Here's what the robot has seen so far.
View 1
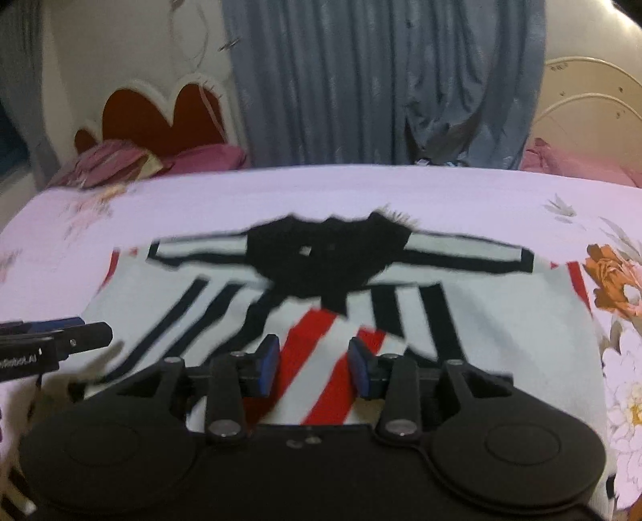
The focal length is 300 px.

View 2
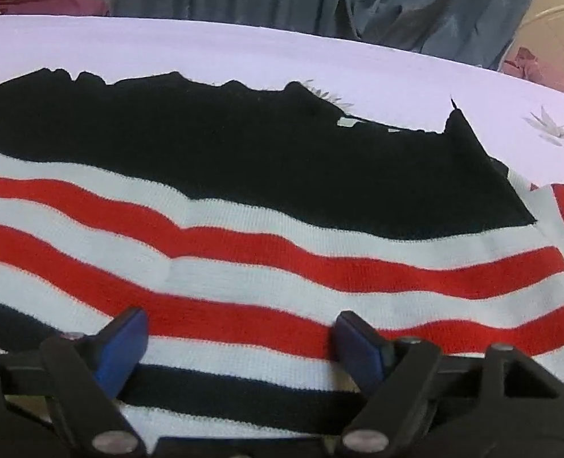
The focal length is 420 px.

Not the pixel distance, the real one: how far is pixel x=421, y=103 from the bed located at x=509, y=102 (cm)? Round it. 12
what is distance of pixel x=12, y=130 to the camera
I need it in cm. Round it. 21
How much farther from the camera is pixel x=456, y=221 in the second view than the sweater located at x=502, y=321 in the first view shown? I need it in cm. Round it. 3
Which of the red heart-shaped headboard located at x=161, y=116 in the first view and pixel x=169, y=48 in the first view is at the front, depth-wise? pixel x=169, y=48 in the first view
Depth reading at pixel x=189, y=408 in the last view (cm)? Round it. 12
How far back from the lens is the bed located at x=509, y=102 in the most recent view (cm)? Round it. 37
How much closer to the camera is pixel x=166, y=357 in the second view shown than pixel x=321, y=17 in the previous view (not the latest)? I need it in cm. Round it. 82
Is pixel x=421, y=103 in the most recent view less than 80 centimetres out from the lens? yes
